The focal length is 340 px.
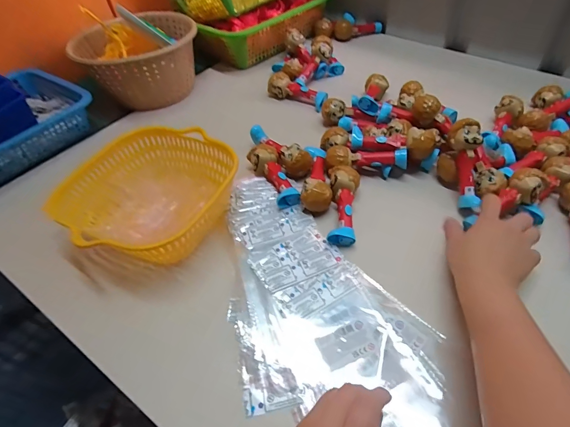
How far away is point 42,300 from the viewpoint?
0.693 meters

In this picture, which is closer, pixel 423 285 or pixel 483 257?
pixel 483 257

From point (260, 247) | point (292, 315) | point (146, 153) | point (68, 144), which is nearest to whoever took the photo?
point (292, 315)

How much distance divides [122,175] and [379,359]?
1.402 ft

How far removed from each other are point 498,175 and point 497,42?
0.471 m

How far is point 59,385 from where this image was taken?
924 millimetres

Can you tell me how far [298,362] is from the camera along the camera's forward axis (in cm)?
36.0

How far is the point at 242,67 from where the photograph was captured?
79.4cm

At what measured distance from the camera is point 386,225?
0.476m

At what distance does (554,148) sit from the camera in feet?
1.593

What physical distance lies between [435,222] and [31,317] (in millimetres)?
921

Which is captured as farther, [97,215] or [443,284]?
[97,215]

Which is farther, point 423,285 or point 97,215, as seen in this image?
point 97,215

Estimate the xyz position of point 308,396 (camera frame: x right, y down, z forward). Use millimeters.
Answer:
(24, 182, 339)

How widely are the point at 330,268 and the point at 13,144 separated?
0.529 meters

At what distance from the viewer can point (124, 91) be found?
672mm

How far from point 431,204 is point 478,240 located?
124mm

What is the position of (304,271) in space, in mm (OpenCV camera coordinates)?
(25, 72, 423)

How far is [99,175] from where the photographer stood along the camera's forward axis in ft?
1.634

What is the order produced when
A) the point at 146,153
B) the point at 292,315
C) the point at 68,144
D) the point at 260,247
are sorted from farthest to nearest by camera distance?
the point at 68,144 > the point at 146,153 > the point at 260,247 > the point at 292,315

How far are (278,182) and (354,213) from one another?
0.120 meters

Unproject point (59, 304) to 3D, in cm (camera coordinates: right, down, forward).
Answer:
(-44.5, 18.1, 72.5)

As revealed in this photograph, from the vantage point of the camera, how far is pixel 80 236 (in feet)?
1.280
